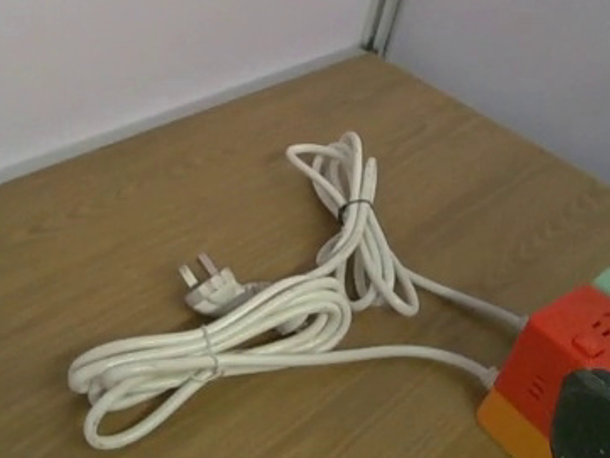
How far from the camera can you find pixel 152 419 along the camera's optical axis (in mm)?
363

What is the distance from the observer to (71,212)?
48.1 cm

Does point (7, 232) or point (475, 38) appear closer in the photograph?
point (7, 232)

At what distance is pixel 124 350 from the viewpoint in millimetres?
366

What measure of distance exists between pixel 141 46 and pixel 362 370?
32.1 centimetres

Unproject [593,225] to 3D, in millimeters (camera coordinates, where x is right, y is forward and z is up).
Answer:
(252, 604, 4)

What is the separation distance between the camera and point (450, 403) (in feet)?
1.407

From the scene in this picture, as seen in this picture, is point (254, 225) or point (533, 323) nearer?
point (533, 323)

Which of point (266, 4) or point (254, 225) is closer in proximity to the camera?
point (254, 225)

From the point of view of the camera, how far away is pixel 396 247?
528mm

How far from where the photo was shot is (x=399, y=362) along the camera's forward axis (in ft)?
1.457

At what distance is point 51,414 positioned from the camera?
363 mm

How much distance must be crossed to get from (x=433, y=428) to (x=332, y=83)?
1.319 feet

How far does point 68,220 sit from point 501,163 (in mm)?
406

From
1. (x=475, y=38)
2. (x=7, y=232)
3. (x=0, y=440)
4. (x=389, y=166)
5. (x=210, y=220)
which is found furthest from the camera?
(x=475, y=38)

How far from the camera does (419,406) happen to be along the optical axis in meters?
0.422

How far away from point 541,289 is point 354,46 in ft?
1.332

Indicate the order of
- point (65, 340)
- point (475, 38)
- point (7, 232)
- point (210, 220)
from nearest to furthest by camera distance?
point (65, 340) < point (7, 232) < point (210, 220) < point (475, 38)

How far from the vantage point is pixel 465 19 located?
2.433 ft

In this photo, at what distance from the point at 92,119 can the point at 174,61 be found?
0.093 meters

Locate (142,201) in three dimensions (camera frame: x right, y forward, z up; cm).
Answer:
(-12.6, 50.5, 2.1)

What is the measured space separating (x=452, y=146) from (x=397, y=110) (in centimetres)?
7.0

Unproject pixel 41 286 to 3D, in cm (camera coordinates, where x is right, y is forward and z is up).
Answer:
(-17.3, 42.5, -3.8)
